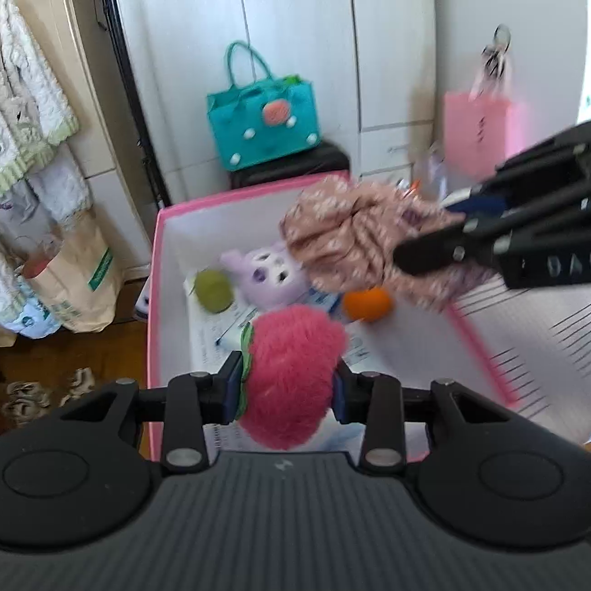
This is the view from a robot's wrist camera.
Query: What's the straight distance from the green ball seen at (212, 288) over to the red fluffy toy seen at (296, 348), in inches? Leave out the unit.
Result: 9
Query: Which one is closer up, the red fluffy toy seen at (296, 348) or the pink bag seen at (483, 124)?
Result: red fluffy toy
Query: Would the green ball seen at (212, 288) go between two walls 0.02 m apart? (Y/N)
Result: N
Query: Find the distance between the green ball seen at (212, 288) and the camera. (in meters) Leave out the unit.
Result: 0.35
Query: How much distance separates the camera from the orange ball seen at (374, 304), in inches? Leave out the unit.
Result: 12
